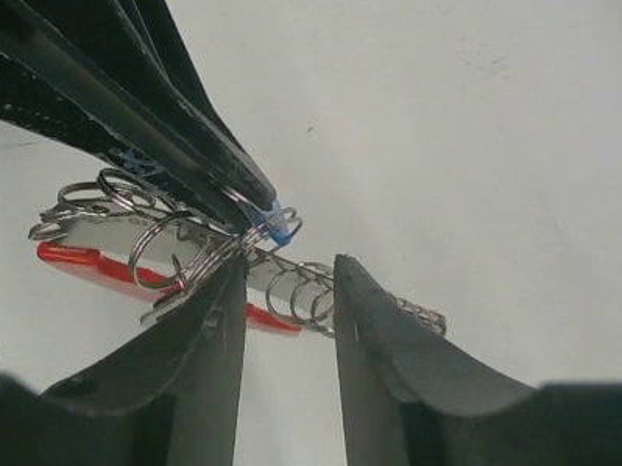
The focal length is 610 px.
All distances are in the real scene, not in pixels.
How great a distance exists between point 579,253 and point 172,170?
451 millimetres

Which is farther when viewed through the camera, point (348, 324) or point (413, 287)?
point (413, 287)

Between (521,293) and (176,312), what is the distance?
1.386ft

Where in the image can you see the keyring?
(156, 236)

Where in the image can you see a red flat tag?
(83, 261)

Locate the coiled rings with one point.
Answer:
(309,289)

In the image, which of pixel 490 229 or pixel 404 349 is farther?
pixel 490 229

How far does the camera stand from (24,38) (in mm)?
109

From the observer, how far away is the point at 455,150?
0.530 meters

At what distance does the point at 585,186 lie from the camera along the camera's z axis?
21.02 inches

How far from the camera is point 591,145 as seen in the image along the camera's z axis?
1.812 feet

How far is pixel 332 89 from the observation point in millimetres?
536

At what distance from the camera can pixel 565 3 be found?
0.623m

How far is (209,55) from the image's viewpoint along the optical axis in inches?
20.97

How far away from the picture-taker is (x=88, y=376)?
0.079 m

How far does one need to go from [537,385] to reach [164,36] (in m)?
0.397

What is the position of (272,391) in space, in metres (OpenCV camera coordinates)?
(-0.027, 0.109, 0.425)

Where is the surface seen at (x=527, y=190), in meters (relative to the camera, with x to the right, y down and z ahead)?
(0.185, -0.036, 0.523)

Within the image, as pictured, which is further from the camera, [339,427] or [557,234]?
[557,234]

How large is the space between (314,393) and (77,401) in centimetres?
37.4
